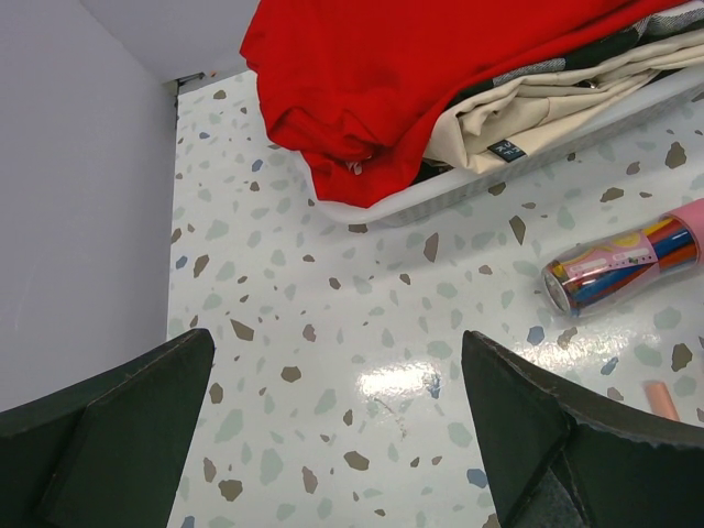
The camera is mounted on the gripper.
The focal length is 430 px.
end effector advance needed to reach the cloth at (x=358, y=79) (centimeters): 23.2
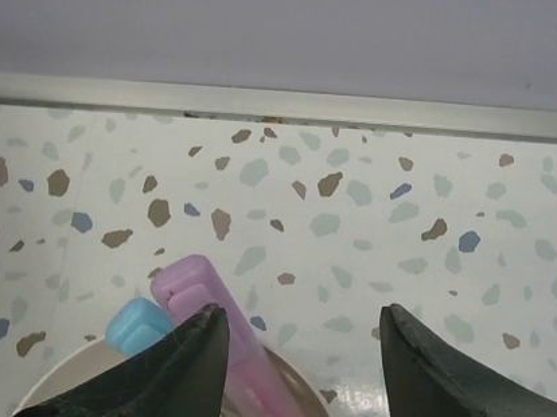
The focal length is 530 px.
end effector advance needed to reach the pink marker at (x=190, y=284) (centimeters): 3.2
